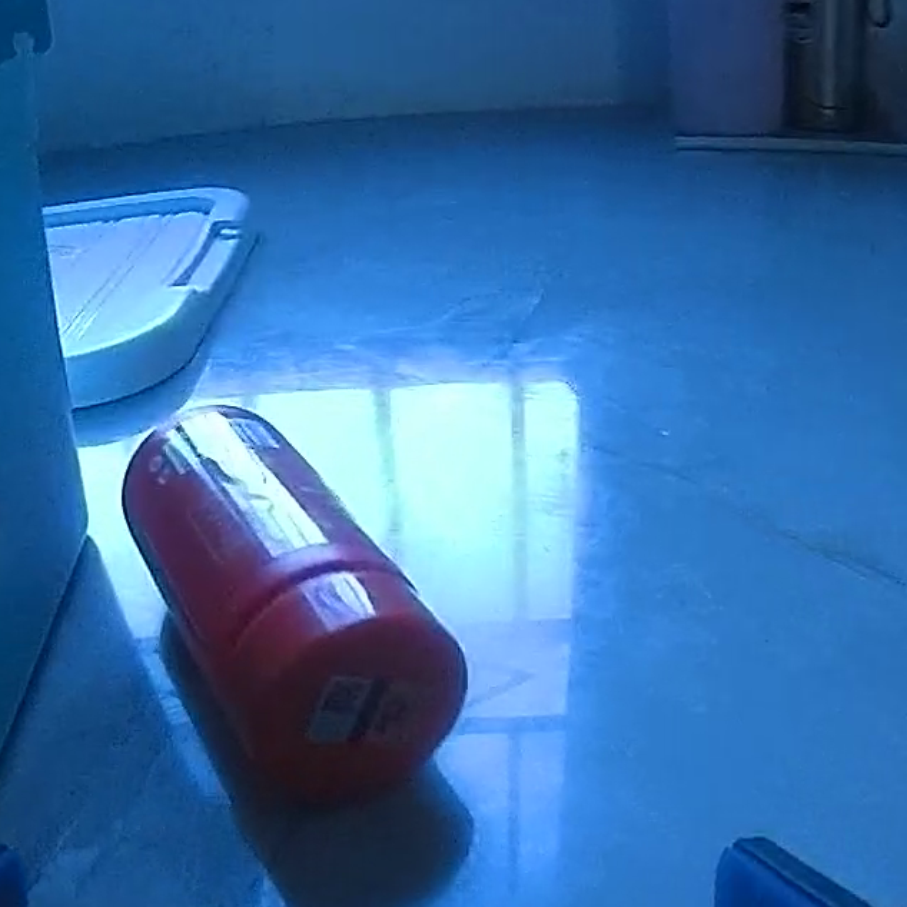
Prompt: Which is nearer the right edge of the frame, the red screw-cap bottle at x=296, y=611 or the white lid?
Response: the red screw-cap bottle

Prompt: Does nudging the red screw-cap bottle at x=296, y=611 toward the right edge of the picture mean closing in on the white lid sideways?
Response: no

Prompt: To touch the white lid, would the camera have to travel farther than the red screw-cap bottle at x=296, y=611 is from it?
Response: yes

